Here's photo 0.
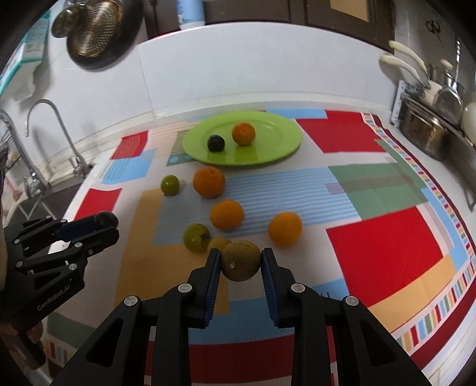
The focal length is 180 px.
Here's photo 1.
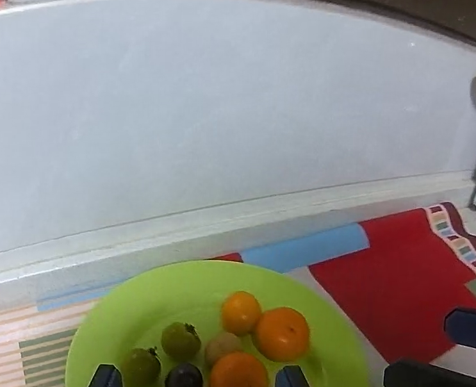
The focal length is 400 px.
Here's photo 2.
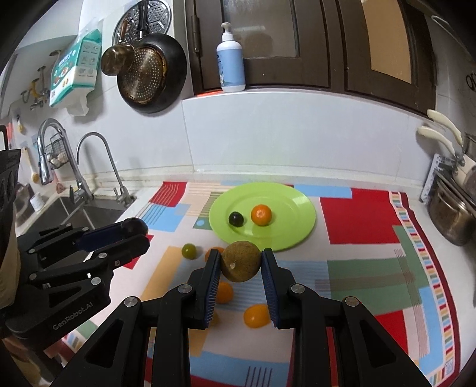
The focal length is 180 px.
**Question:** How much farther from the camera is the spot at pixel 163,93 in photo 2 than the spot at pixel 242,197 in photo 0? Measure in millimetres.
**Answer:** 112 mm.

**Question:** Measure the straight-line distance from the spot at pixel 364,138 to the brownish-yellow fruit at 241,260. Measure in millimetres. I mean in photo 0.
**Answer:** 402 mm.

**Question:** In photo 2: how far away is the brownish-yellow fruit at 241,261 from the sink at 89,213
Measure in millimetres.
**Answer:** 674 mm.

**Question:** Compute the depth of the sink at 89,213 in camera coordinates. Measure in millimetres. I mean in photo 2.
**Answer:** 497 mm.

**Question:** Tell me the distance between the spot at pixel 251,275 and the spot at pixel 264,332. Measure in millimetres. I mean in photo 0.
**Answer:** 64 mm.

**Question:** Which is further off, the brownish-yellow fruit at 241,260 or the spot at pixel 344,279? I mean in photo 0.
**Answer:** The spot at pixel 344,279.

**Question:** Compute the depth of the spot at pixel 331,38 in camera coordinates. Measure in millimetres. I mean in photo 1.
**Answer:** 324 mm.

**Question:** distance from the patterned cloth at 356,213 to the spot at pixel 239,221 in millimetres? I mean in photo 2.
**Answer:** 267 mm.

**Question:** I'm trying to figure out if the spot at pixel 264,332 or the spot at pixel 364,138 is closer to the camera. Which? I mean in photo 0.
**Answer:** The spot at pixel 264,332.

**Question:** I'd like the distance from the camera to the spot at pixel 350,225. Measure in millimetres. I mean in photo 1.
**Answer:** 429 mm.

